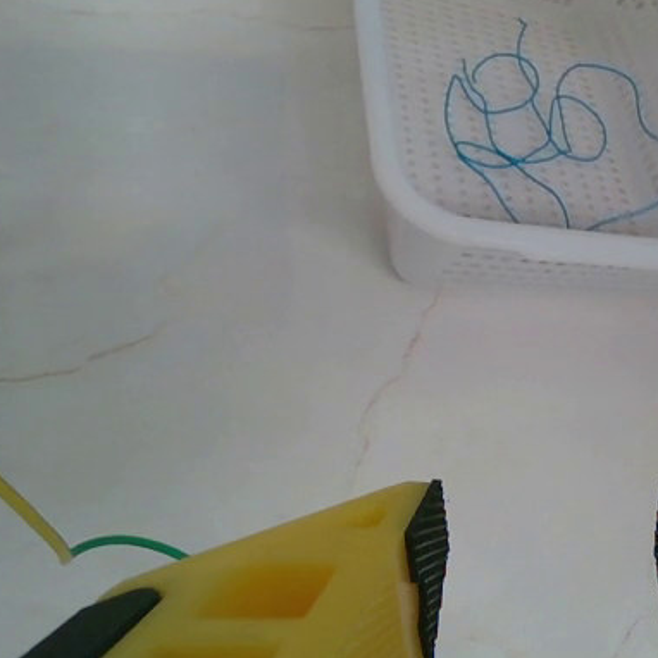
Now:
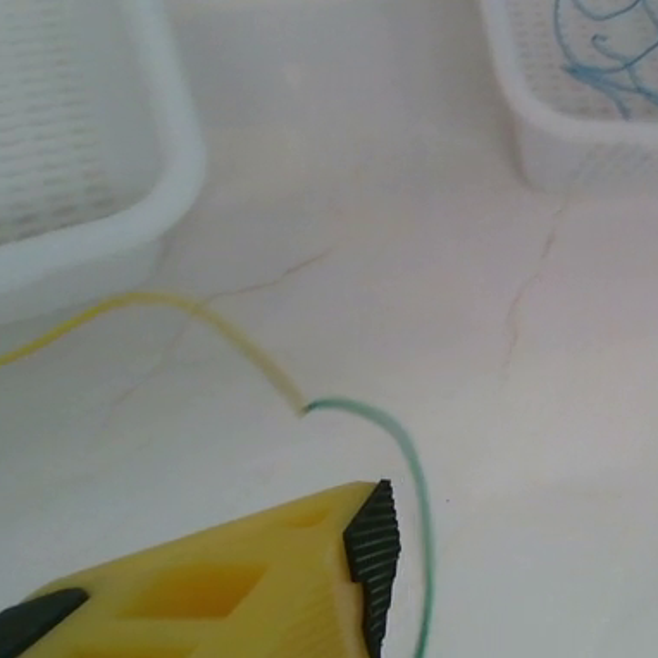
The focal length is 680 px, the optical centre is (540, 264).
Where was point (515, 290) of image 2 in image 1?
[371, 393]
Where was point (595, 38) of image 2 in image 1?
[482, 132]
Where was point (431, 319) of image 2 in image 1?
[268, 423]
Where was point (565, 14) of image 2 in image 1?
[455, 104]
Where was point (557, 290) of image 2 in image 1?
[418, 396]
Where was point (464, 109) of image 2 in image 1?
[334, 189]
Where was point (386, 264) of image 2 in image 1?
[222, 355]
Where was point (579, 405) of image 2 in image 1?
hidden
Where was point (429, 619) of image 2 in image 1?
out of view
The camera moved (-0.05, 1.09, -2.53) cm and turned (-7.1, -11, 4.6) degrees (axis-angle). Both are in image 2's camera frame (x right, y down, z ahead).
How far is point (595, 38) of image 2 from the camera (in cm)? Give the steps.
Match in image 1: (482, 132)
Lens distortion: small
Without the rotation = (482, 132) rotated by (7.1, 11, -4.6) degrees = (599, 42)
Shift in x = 599 - 595 = 4 px, too small to triangulate
Depth ≈ 47.1 cm
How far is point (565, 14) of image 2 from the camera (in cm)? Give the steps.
Match in image 1: (455, 104)
Lens distortion: small
Without the rotation = (455, 104) rotated by (7.1, 11, -4.6) degrees = (569, 16)
Shift in x = 569 - 565 = 4 px, too small to triangulate
Depth ≈ 47.5 cm
